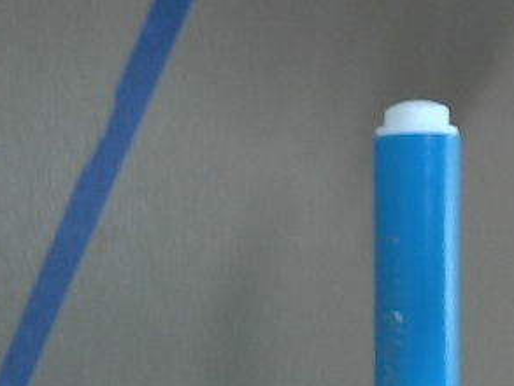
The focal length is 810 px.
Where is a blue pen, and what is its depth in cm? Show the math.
Position in the image: (416, 139)
Endpoints: (376, 358), (458, 358)
Size in pixels = 458 - 376 = 82 px
Physical size: about 1.3 cm
Depth = focal length * physical size / size in pixels = 810 * 1.3 / 82 = 12.8 cm
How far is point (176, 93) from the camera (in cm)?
24.3
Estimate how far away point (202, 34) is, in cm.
23.7
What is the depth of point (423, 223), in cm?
12.8
